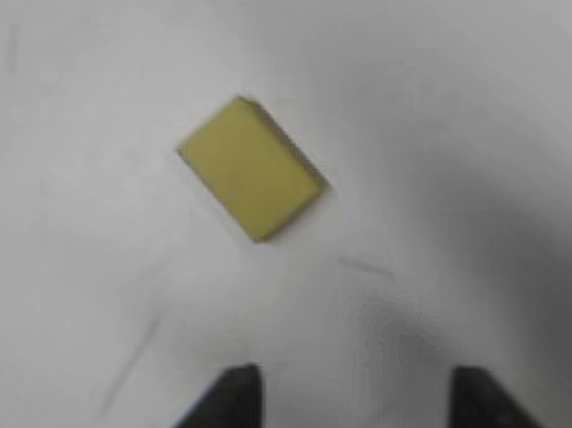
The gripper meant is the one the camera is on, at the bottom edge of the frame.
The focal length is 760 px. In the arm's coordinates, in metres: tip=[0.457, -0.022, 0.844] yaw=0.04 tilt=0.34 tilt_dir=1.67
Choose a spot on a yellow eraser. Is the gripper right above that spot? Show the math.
Yellow eraser: at (253, 168)
Spot straight below the gripper: (352, 331)
Error right in the picture ≈ -0.024 m
Error up in the picture ≈ 0.042 m
Picture right, in the arm's axes = (cos(yaw), sin(yaw)) = (cos(0.04), sin(0.04)) = (0.999, 0.040)
Picture up, in the arm's axes = (-sin(yaw), cos(yaw)) = (-0.040, 0.999)
Move = error right × picture right + error up × picture up = -0.024 × (0.999, 0.040) + 0.042 × (-0.040, 0.999) = (-0.026, 0.041) m
Goal = tip + move = (0.457, -0.022) + (-0.026, 0.041) = (0.431, 0.019) m
Length of the move = √((-0.026)² + 0.041²) = 0.049 m
Lined up (within 0.02 m)? 0.049 ≥ 0.02, so no
